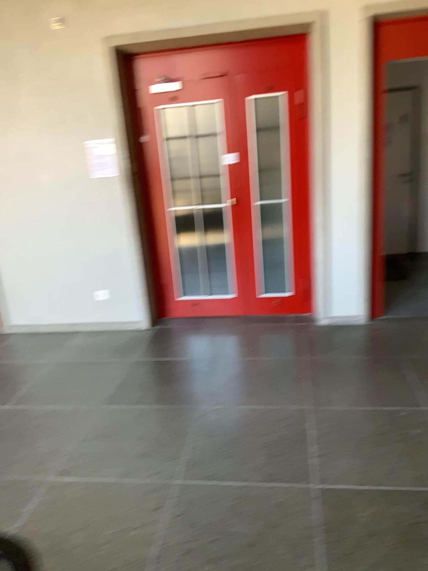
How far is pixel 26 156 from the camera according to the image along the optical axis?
4.10 meters

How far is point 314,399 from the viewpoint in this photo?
301 cm

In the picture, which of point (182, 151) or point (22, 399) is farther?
point (182, 151)

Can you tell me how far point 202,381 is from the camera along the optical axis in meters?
3.38

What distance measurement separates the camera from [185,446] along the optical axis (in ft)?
8.68

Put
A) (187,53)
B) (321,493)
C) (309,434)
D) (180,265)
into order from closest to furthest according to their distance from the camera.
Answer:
(321,493) → (309,434) → (187,53) → (180,265)

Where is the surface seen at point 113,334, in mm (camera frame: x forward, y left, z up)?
(4391, 923, -514)

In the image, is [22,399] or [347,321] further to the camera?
[347,321]

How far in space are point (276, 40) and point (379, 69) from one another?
837 millimetres

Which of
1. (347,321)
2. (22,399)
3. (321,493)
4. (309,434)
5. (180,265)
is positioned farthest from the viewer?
(180,265)

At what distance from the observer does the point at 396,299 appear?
4770 mm

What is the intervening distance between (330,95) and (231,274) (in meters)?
1.73

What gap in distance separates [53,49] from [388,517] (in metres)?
3.96

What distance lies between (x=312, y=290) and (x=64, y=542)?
277 cm

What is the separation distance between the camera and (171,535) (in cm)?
204

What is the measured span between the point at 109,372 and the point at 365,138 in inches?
108

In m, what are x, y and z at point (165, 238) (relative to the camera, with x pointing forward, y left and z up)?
(4.38, 0.44, 0.38)

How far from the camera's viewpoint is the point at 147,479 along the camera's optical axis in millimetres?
2396

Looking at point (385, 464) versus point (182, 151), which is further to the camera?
point (182, 151)

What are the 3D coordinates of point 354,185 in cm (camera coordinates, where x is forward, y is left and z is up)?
(381, -114, 76)

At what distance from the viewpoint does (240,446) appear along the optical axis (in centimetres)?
261

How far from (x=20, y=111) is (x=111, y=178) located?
3.10ft

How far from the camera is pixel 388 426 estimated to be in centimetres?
267
